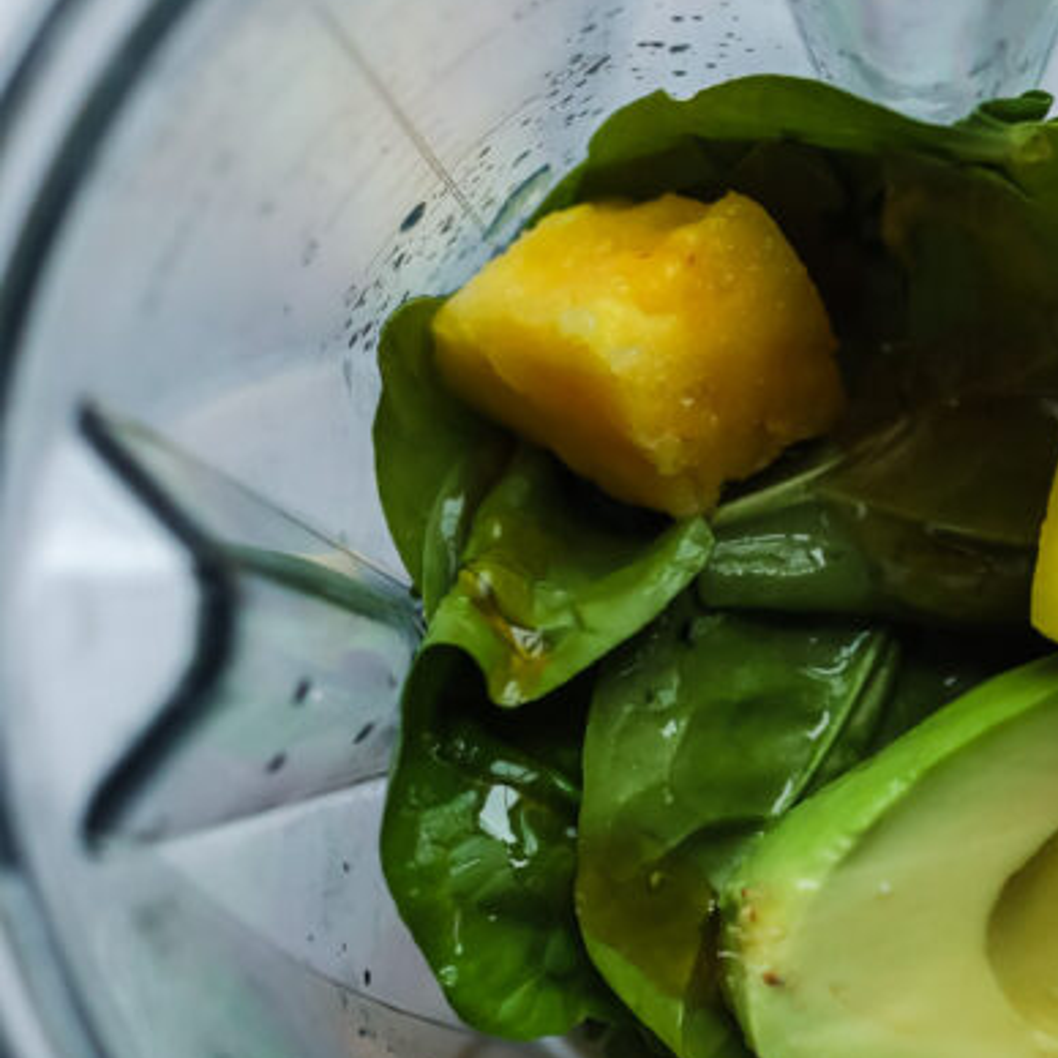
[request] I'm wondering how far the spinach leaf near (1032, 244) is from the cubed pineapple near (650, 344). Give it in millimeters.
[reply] 51 millimetres
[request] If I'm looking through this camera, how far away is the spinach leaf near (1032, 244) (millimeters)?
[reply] 495 millimetres
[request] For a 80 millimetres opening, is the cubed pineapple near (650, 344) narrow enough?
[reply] yes
